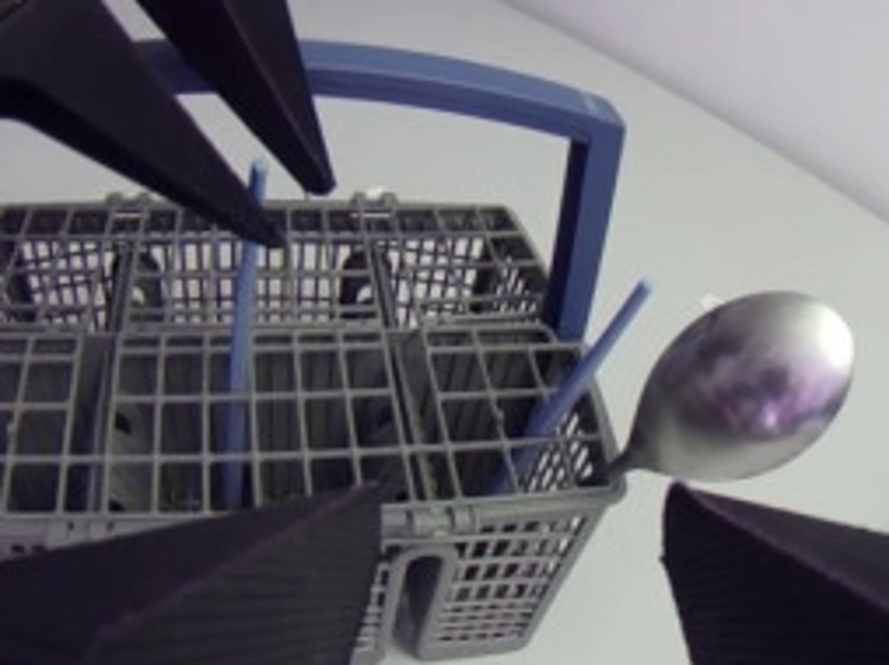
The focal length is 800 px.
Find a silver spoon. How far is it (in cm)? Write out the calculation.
Location: (747, 386)
Edges: (645, 385), (848, 385)
Size in pixels = 848 - 645 = 203 px
Real size ≈ 5.2 cm
Depth = focal length × real size / size in pixels = 800 × 5.2 / 203 = 20.5 cm
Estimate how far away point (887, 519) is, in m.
0.406
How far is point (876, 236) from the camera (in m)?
0.655
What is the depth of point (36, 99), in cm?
12.4
